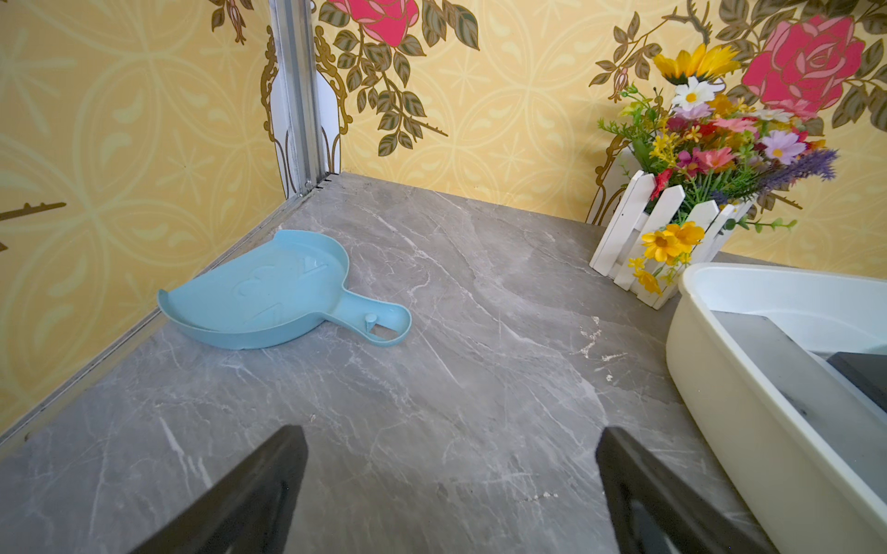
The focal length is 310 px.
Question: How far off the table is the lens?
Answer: 20.7 cm

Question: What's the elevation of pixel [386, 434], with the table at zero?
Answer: 0.0 cm

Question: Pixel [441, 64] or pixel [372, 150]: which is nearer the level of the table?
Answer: pixel [372, 150]

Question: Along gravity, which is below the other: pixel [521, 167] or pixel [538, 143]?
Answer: pixel [521, 167]

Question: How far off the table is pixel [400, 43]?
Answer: 17.8 cm

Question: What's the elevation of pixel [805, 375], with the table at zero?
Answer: 5.6 cm

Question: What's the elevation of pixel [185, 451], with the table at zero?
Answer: 0.0 cm

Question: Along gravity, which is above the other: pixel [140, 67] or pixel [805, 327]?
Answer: pixel [140, 67]

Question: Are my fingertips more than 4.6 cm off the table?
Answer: yes

